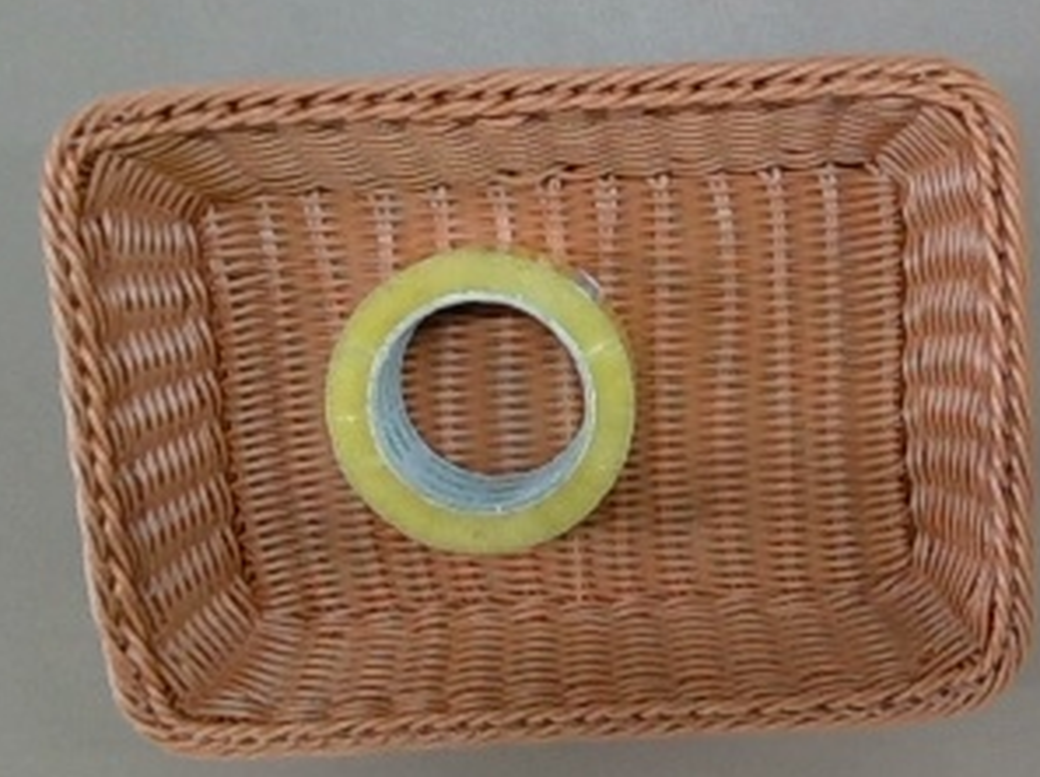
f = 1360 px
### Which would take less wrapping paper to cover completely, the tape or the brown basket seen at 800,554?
The tape.

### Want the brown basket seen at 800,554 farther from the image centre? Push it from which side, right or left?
Left.

